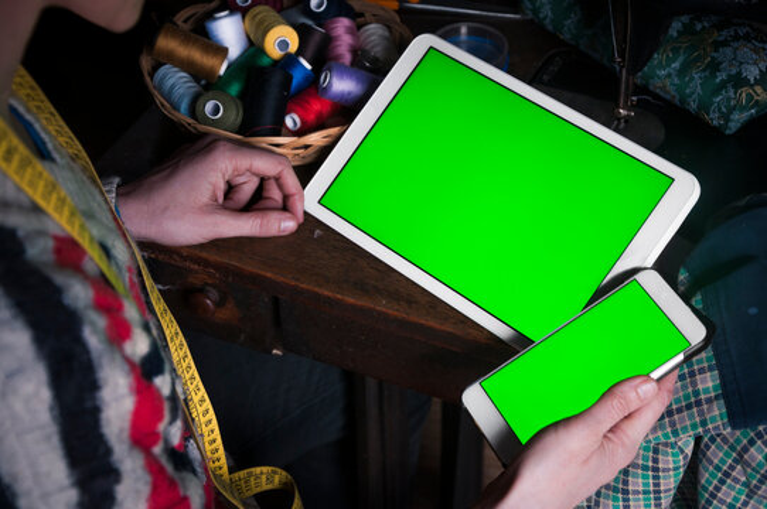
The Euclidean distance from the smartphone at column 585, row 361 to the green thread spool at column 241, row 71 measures 34.7 cm.
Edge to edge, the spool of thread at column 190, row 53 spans 2.8 cm.
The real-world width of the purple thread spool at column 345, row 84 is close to 2.8 cm.
